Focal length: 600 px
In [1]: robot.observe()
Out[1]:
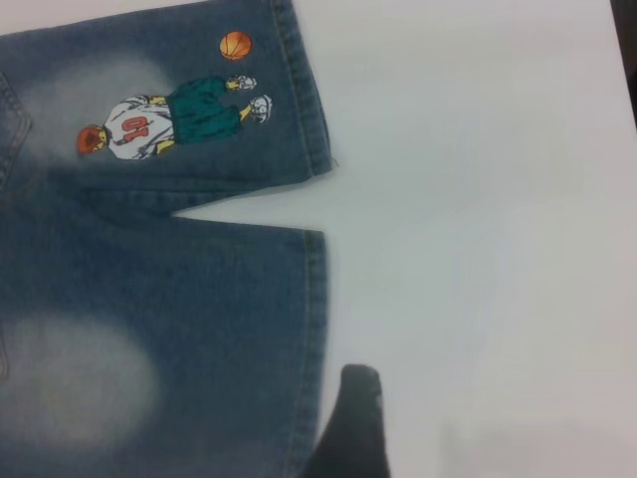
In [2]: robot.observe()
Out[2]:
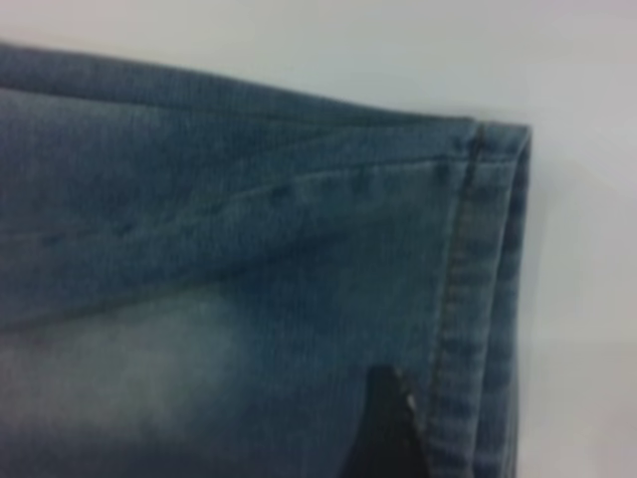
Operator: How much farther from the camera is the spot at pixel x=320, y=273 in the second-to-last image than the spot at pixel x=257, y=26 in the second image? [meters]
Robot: 0.187 meters.
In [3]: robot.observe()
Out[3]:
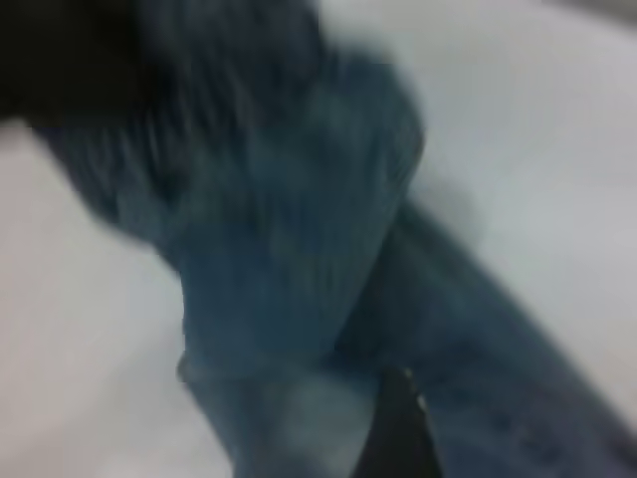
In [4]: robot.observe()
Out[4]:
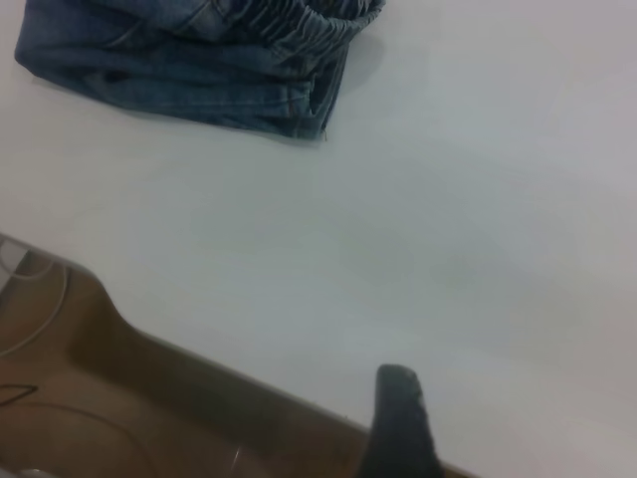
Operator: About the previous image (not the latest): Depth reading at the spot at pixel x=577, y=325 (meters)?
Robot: 0.354 meters.
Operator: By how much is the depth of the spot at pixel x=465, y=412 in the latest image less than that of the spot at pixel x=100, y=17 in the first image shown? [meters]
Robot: 0.190 meters.
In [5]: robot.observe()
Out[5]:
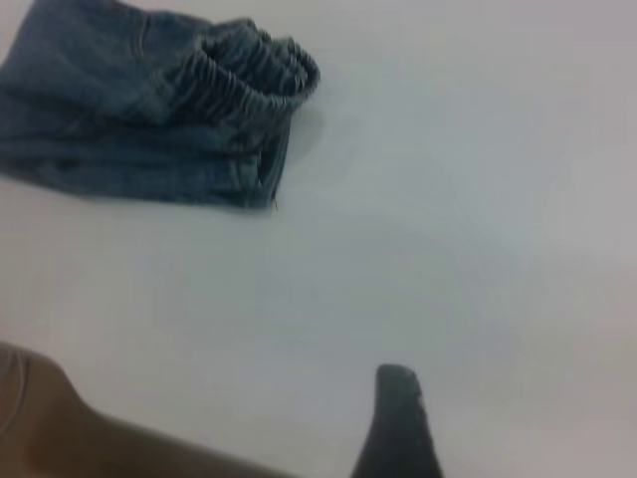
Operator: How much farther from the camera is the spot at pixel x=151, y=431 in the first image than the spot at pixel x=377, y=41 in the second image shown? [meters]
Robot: 0.174 meters.
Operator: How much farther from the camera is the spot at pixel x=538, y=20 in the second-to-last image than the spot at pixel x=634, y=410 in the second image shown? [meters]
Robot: 0.295 meters.
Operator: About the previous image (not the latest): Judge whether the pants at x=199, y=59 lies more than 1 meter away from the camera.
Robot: No.
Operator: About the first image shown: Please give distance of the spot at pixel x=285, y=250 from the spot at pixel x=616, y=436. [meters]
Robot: 0.263 meters.
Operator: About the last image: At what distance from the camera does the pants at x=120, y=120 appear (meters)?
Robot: 0.461 meters.
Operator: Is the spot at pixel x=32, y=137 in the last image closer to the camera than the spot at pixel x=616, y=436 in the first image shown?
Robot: No.
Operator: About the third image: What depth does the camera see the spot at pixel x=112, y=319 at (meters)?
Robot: 0.473 meters.
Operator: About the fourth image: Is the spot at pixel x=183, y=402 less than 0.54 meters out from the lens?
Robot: No.
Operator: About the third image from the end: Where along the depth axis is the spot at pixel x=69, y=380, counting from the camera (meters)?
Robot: 0.472 meters.
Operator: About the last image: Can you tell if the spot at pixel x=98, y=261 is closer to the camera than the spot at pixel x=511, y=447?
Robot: No.
